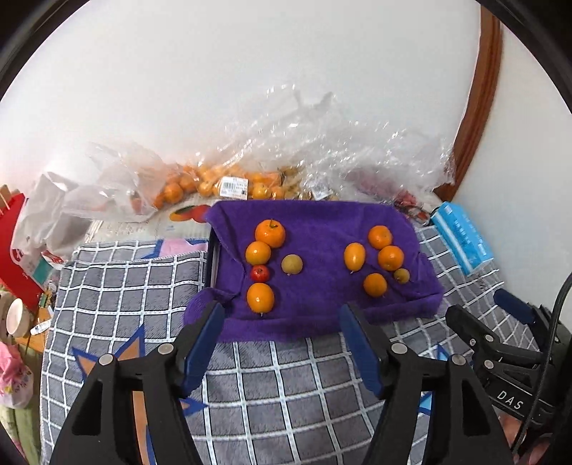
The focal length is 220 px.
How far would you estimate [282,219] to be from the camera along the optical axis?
35.9cm

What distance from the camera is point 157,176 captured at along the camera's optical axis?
0.31 m

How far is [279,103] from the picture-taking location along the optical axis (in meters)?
0.30

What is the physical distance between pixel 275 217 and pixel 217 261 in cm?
12.1

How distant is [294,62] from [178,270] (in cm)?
41.9

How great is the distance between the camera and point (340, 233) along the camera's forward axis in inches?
14.06

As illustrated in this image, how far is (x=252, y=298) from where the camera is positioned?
0.24 m

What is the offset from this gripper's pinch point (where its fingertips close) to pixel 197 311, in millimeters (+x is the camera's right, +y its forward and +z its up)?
(-89, 82, -31)

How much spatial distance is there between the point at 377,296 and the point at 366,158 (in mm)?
234

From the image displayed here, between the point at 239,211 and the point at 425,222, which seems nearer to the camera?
the point at 239,211

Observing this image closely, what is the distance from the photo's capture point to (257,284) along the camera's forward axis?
0.833 feet

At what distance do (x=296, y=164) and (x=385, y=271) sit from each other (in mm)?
252

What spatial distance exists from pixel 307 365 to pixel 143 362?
0.20m

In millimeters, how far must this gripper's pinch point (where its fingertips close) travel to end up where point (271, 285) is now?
154

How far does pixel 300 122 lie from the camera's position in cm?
36.3

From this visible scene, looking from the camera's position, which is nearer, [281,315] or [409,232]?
[281,315]

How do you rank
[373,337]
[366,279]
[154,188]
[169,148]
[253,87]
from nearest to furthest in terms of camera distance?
1. [373,337]
2. [366,279]
3. [154,188]
4. [253,87]
5. [169,148]

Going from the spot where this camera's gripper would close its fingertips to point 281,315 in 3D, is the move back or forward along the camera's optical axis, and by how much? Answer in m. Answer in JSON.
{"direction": "forward", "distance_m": 0.126}

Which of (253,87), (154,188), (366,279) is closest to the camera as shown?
(366,279)

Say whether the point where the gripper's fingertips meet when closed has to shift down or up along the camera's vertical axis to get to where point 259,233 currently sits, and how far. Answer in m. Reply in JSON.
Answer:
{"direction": "up", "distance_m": 0.055}

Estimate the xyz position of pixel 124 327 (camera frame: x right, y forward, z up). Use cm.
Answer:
(-20.3, 21.7, -10.1)

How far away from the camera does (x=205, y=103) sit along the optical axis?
34.1cm

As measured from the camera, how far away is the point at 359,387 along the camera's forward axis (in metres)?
0.20

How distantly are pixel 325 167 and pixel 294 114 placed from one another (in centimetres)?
11.4

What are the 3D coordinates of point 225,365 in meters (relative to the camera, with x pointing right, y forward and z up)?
(-0.062, 0.211, -0.128)

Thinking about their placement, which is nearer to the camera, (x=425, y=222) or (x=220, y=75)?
(x=220, y=75)

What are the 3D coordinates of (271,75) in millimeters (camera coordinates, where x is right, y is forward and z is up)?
(-19, 322, 328)
